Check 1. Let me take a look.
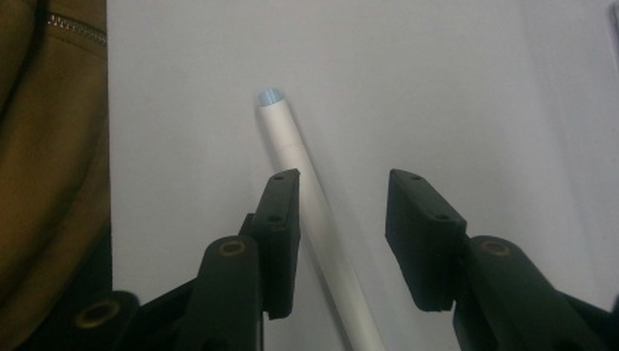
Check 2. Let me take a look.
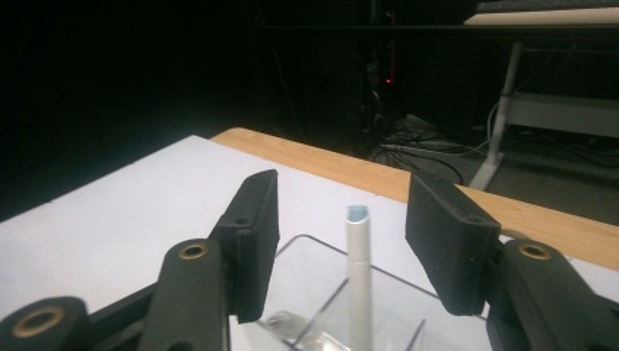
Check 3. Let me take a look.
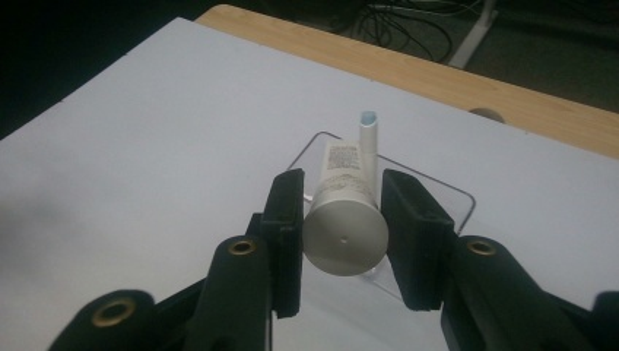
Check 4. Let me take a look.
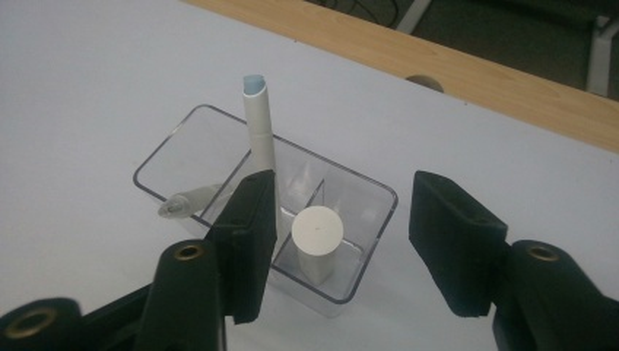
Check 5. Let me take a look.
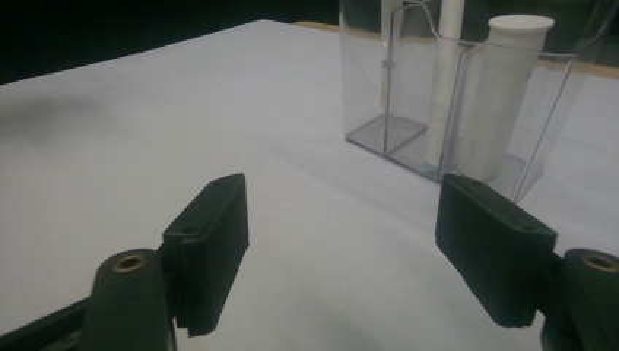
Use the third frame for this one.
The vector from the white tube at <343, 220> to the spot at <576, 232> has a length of 0.317 meters.
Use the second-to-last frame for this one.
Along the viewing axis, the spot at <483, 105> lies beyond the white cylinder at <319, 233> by 0.174 meters.
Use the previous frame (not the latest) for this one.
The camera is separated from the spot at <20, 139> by 0.301 meters.
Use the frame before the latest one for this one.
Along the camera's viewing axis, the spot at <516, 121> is 0.310 meters out.
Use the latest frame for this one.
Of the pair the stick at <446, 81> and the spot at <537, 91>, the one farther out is the stick at <446, 81>.
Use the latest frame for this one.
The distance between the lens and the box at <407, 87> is 0.183 meters.
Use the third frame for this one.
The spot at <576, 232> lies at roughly 0.292 meters from the camera.
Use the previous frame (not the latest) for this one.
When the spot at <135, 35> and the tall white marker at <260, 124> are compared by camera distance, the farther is the spot at <135, 35>.
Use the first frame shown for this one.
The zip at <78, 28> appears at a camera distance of 0.179 meters.
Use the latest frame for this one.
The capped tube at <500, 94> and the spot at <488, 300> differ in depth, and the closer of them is the spot at <488, 300>.
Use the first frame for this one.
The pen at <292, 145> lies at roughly 0.148 meters from the camera.
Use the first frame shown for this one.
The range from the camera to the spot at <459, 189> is 0.151 meters.
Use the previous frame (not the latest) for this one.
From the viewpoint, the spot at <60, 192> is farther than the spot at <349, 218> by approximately 0.064 meters.
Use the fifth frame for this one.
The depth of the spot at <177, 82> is 0.391 meters.
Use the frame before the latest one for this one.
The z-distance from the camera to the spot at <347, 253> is 0.244 meters.
